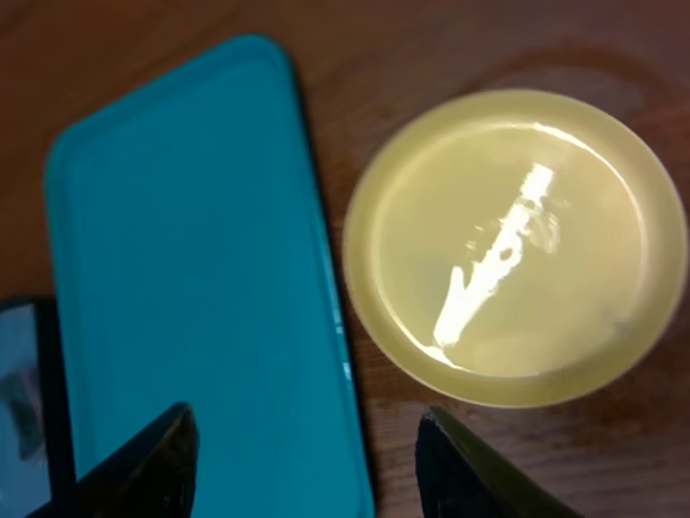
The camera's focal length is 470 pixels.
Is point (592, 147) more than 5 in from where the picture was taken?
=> Yes
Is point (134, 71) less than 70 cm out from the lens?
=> Yes
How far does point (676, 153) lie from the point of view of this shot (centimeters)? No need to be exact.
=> 27 cm
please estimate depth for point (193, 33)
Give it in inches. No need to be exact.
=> 16 in
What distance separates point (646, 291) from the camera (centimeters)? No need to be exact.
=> 27 cm
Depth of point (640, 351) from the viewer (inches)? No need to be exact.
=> 10 in
